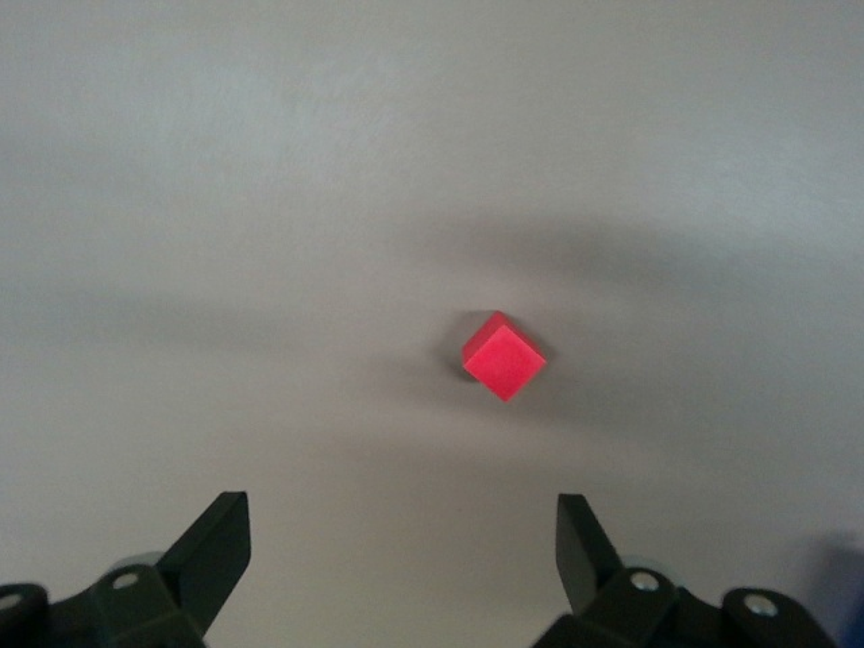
How far do I shift left or right to line up with the red cube (cm)?
Close to 4.7 cm to the right.
How far should I advance the hand so its fingertips are level with the red cube (cm)?
Something like 12.9 cm.
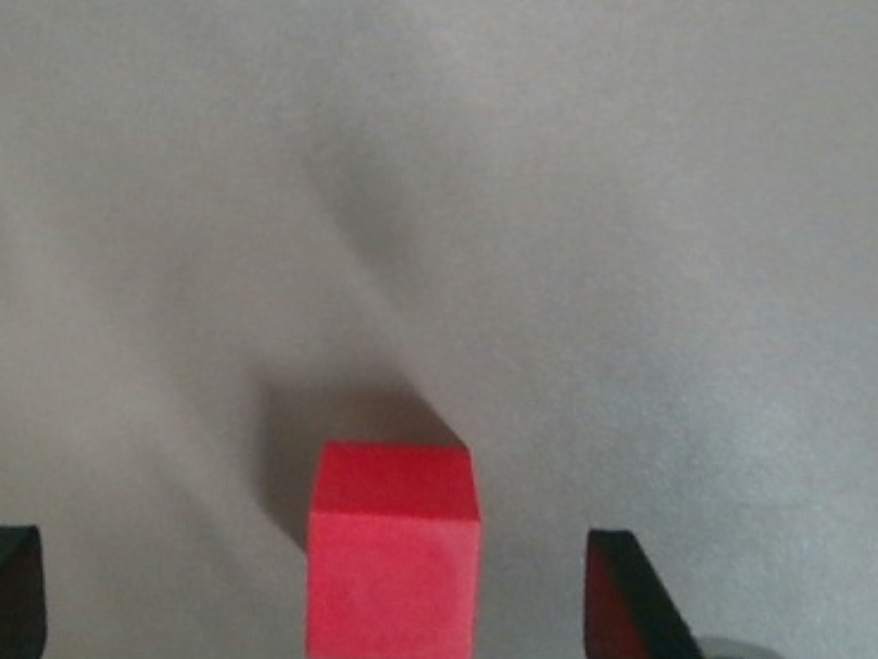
How far do I shift left or right to line up with the red cube at [393, 553] (cm)?
Close to 1.4 cm to the right.
How far should I advance the hand so its fingertips are level with the red cube at [393, 553] (cm)?
Something like 0.6 cm.
